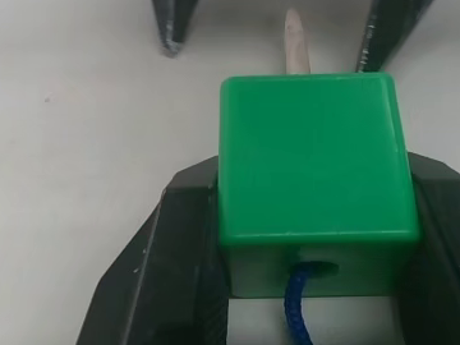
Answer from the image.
Depth to the green block @ [317, 180], please. Measure in centimetres. Round it.
In camera coordinates, the green block @ [317, 180] has a depth of 7 cm.
What's the minimum gripper opening that fits around the green block @ [317, 180]? Measure in centimetres. Round it.
The green block @ [317, 180] has a width of 3 cm.
